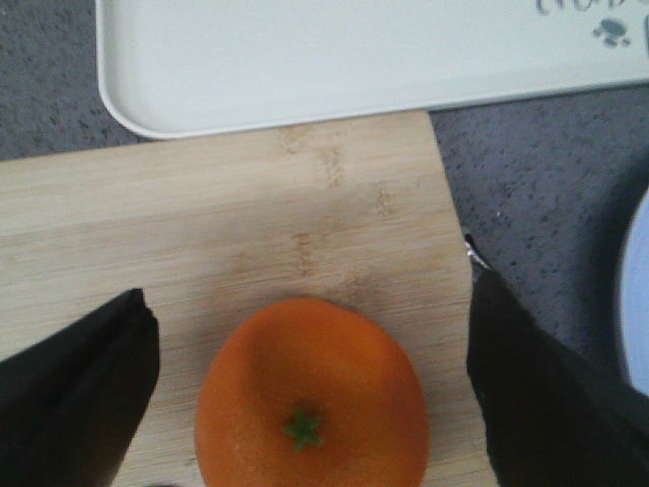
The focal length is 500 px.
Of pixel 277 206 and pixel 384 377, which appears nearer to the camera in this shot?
pixel 384 377

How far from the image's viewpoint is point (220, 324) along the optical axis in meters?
0.20

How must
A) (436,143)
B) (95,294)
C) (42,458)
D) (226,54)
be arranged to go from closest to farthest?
(42,458), (95,294), (436,143), (226,54)

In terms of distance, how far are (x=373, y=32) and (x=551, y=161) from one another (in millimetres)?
110

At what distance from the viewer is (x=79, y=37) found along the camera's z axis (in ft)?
0.82

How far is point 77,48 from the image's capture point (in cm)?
24.7

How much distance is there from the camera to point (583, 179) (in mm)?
243

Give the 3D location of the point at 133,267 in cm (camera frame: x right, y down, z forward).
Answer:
(-7.7, 1.9, 20.2)

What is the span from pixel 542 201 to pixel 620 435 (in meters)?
0.19

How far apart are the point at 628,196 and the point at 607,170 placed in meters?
0.01

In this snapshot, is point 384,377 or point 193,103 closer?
point 384,377

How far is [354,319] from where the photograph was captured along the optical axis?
6.44 inches

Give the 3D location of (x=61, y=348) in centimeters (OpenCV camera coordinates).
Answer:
(-4.1, 2.0, 7.8)

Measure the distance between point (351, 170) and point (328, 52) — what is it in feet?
0.24

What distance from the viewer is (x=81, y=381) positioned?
78 mm

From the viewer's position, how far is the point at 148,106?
23.1 centimetres

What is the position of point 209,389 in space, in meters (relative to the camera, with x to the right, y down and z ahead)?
(-0.035, 0.051, 0.153)

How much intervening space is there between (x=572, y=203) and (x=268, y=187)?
0.474ft

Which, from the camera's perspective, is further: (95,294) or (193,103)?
(193,103)

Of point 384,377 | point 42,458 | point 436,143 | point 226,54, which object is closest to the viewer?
point 42,458

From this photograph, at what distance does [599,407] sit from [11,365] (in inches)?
3.30

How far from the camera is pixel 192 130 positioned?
0.738 ft

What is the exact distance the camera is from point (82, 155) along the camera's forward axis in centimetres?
21.3
